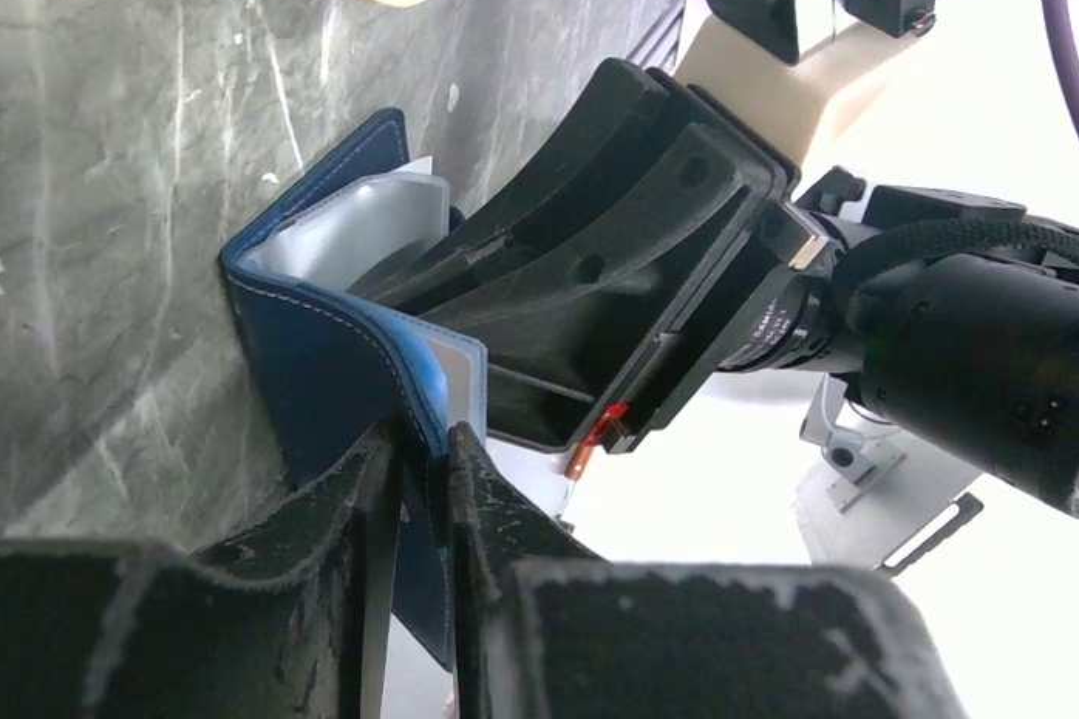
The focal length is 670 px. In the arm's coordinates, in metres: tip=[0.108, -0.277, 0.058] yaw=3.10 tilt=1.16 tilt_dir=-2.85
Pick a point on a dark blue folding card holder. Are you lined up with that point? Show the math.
Dark blue folding card holder: at (345, 370)
Spot straight below the gripper: (322, 398)
Offset right in the image: about 0.001 m
Offset up in the image: about 0.010 m
Image right, in the arm's axes = (cos(yaw), sin(yaw)) = (cos(3.10), sin(3.10)) = (-0.999, 0.042)
Image up, in the arm's axes = (-sin(yaw), cos(yaw)) = (-0.042, -0.999)
Move = offset right * image right + offset up * image up = 0.001 * (-0.999, 0.042) + 0.010 * (-0.042, -0.999) = (-0.001, -0.010) m
Target = tip + move = (0.108, -0.277) + (-0.001, -0.010) = (0.107, -0.287) m
Distance to move = sqrt((-0.001)^2 + (-0.010)^2) = 0.010 m
Lined up (within 0.02 m)? 0.010 < 0.02, so yes
